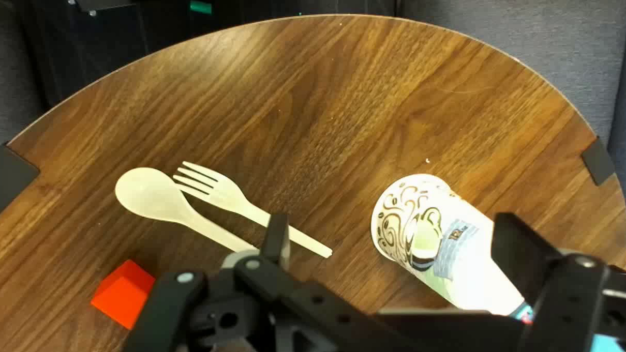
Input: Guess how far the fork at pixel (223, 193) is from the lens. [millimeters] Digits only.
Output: 301
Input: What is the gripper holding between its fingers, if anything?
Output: The gripper does not appear to be holding anything between its fingers.
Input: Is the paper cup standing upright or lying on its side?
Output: The paper cup is lying on its side.
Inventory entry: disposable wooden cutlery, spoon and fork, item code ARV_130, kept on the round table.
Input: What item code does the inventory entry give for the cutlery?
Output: The item code for the cutlery is ARV_130.
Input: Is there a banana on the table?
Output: No, there is no banana on the table.
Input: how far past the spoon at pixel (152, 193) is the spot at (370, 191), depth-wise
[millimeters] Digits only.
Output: 51
